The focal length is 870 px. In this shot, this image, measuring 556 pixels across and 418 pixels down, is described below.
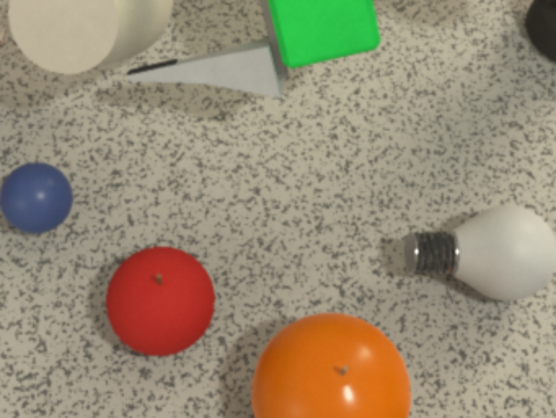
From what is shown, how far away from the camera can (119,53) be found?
1.587 ft

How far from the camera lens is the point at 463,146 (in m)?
0.587

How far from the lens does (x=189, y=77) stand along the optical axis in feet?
1.652

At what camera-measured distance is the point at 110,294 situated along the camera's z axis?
475mm

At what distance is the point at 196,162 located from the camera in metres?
0.562

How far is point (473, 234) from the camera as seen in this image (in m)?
0.508

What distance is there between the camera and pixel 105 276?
1.717ft

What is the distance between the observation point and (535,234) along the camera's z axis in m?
0.500

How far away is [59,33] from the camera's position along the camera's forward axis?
45.7cm
